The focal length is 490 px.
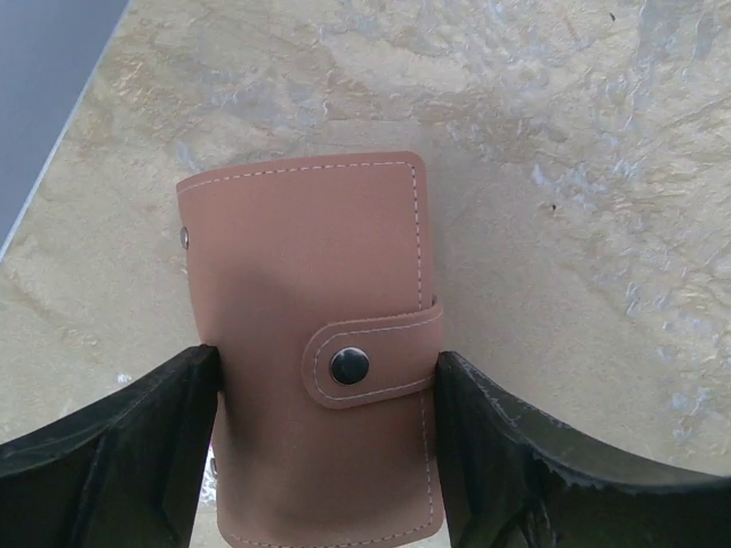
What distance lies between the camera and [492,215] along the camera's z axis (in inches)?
6.14

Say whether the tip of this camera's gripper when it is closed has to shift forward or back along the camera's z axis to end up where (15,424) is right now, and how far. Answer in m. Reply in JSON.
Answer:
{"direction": "forward", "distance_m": 0.019}

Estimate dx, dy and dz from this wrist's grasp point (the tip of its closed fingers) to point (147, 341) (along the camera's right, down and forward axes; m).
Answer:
(-0.061, -0.002, 0.015)

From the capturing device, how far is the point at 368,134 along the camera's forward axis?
15.6cm

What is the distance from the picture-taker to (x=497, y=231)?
0.156m

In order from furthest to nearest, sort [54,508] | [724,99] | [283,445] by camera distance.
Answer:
[724,99], [283,445], [54,508]

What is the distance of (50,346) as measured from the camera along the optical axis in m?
0.164

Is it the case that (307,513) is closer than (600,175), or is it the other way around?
(307,513)

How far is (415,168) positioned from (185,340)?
0.094 meters

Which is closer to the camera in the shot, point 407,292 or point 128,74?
point 407,292

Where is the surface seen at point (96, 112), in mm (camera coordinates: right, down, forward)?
(-89, -53, 159)

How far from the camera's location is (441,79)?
0.505 feet

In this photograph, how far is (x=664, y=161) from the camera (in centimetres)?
15.3

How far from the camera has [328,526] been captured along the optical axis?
0.420 ft

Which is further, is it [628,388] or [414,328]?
[628,388]

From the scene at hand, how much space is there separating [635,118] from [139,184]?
158mm

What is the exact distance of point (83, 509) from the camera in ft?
0.225

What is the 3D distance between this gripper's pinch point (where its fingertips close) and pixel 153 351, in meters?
0.061

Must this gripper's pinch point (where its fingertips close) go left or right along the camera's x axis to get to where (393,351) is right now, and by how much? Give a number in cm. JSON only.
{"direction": "right", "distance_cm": 1.9}

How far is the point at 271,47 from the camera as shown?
15.5cm

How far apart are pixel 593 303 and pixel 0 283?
19.7cm

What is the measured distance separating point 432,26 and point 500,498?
0.134m

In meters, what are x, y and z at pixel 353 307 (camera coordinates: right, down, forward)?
(-0.003, 0.008, 0.124)

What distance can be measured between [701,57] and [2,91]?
22.5 centimetres

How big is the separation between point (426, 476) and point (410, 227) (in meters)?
0.067

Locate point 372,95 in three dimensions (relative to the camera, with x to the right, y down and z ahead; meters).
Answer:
(0.002, -0.056, 0.155)

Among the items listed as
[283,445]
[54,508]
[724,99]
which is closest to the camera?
[54,508]
